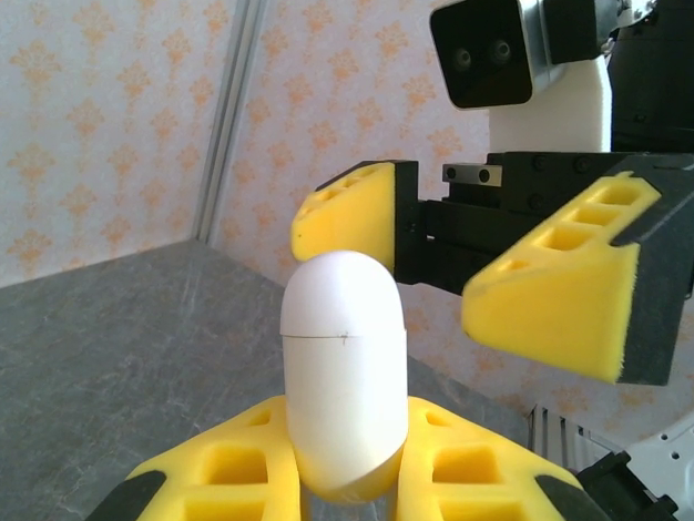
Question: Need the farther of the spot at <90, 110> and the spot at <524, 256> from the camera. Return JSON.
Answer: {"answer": "spot at <90, 110>"}

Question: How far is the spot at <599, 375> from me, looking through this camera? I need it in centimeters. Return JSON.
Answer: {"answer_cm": 10.3}

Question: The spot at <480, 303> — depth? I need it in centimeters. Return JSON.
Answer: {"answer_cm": 10.4}

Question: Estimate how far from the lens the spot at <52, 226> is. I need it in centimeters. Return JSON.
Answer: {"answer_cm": 63.1}

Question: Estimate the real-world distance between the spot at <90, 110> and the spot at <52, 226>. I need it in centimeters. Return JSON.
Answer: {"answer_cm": 17.8}

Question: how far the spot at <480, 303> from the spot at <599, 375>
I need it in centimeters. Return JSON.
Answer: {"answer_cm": 3.3}

